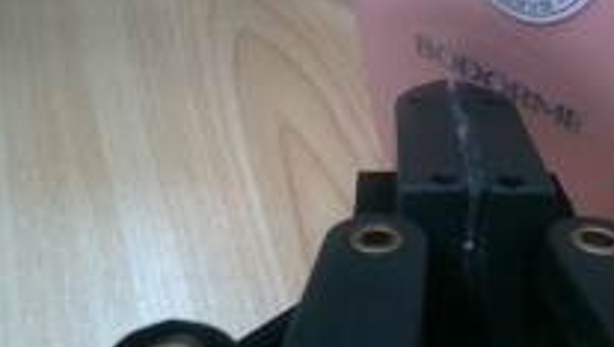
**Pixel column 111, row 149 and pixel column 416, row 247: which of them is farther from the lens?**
Pixel column 111, row 149

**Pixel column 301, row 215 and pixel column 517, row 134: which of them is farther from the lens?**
Pixel column 301, row 215

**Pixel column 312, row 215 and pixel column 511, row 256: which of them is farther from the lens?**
Pixel column 312, row 215

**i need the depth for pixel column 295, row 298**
Approximately 148 millimeters

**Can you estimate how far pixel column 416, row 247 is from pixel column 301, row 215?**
Approximately 90 millimeters

